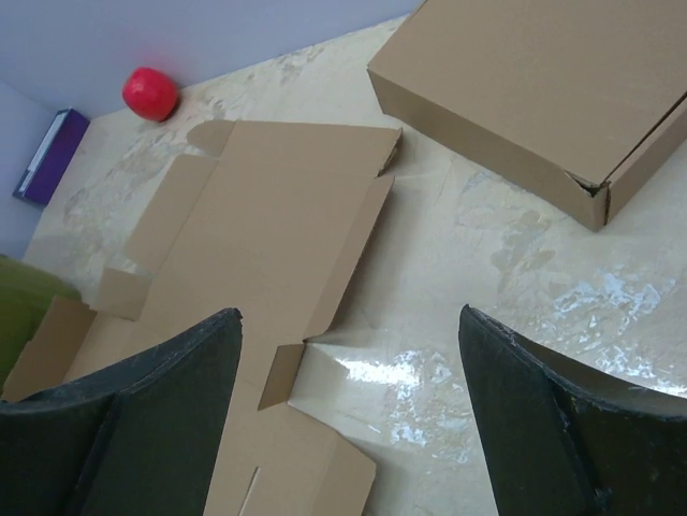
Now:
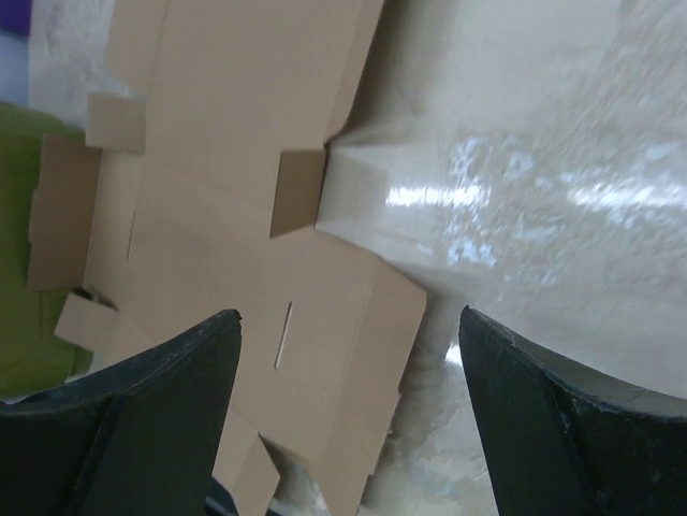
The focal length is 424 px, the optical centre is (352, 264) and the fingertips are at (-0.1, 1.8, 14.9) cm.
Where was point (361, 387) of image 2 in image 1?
out of view
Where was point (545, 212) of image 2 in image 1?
[459, 408]
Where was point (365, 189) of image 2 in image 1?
[331, 378]
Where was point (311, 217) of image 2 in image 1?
[286, 395]
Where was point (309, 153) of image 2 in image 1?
[294, 346]
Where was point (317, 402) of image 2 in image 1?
out of view
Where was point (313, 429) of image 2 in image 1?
out of view
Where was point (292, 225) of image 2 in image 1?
[273, 401]
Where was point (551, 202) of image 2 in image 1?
[462, 401]
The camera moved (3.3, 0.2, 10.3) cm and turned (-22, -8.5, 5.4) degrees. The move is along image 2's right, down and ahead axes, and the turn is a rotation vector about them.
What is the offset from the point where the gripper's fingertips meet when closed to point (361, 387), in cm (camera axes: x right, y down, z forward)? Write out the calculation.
In image 1: out of view, so can't triangulate
Estimated depth ≈ 29.4 cm
Right of the camera = (x − centre x) × depth / focal length = (361 − 352) × 29.4 / 424 = 0.6 cm
Down from the camera = (y − centre y) × depth / focal length = (387 − 264) × 29.4 / 424 = 8.5 cm
Offset = (right, down, depth) − fingertips = (0.6, 8.5, 29.4) − (-0.1, 1.8, 14.9) = (0.7, 6.7, 14.5) cm
Would the fingertips close on that exact spot? no
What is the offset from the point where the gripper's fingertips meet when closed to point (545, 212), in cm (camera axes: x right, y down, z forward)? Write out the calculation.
In image 1: (459, 408)
Lens distortion: small, but the parallax is too slight for a reliable depth
Estimated depth ≈ 22.2 cm
Right of the camera = (x − centre x) × depth / focal length = (545 − 352) × 22.2 / 424 = 10.1 cm
Down from the camera = (y − centre y) × depth / focal length = (212 − 264) × 22.2 / 424 = -2.7 cm
Offset = (right, down, depth) − fingertips = (10.1, -2.7, 22.2) − (-0.1, 1.8, 14.9) = (10.2, -4.5, 7.3) cm
Would the fingertips close on that exact spot? no
